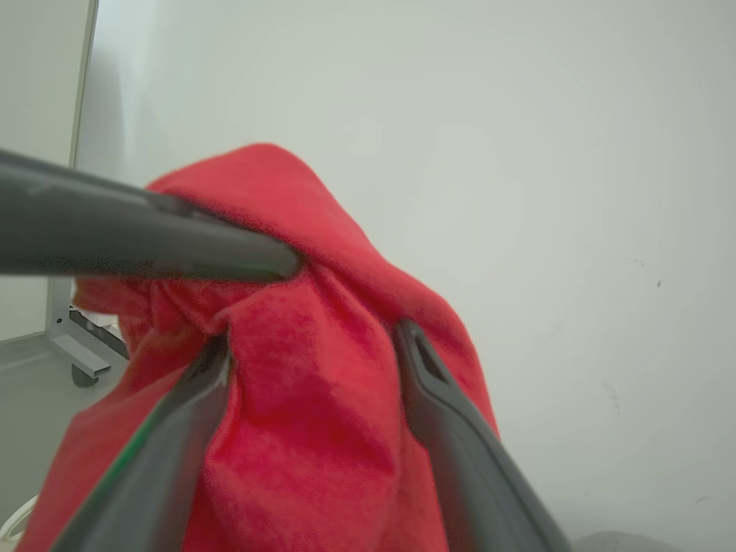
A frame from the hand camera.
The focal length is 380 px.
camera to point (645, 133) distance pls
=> 20.0 in
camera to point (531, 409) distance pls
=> 23.0 in
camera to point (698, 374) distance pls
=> 20.0 in
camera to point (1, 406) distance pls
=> 24.8 in
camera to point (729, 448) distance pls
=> 19.7 in
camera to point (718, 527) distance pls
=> 20.2 in
